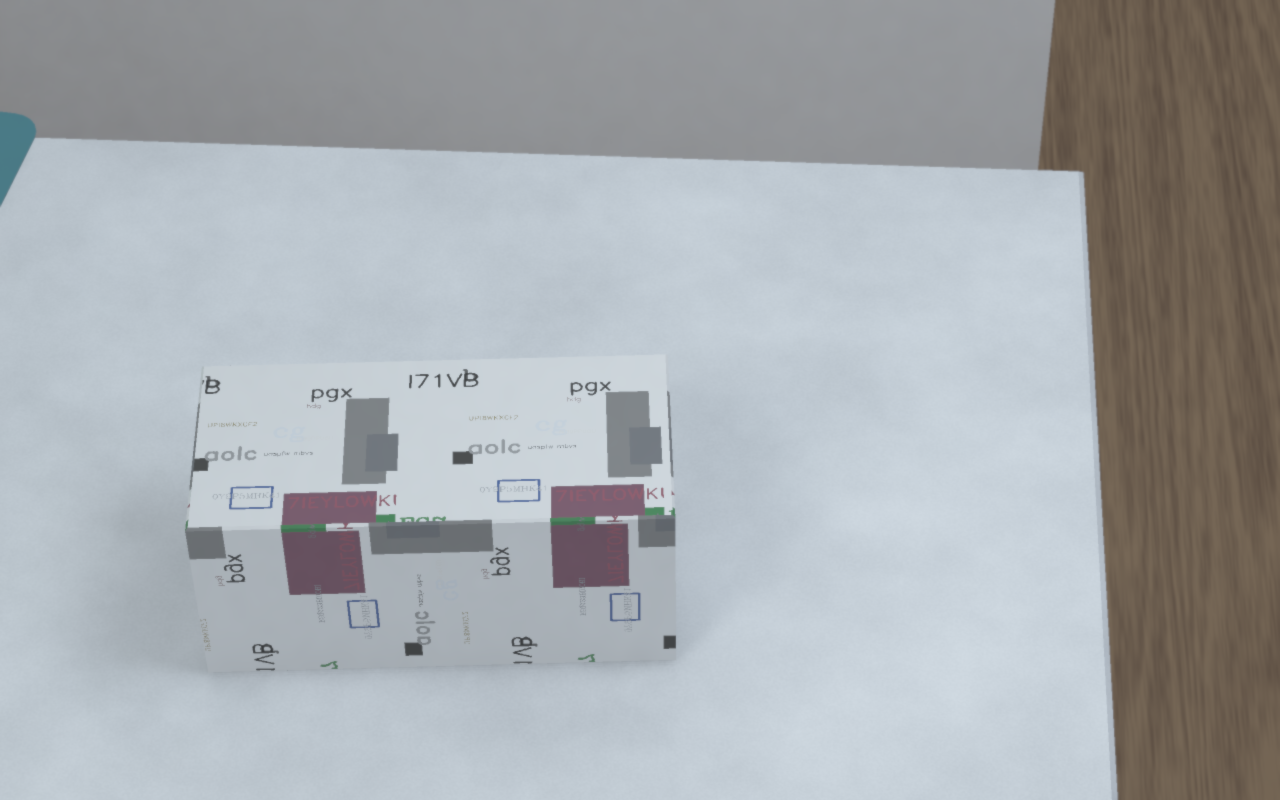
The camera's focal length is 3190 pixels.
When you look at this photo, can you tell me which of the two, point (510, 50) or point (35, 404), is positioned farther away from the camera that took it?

point (510, 50)

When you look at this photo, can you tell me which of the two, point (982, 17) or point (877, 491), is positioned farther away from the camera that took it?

point (982, 17)

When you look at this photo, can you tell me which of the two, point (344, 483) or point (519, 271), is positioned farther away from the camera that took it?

point (519, 271)

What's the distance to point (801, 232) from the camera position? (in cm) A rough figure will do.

around 112 cm

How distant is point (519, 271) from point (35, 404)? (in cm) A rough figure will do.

around 17 cm

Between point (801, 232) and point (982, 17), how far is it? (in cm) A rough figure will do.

around 37 cm

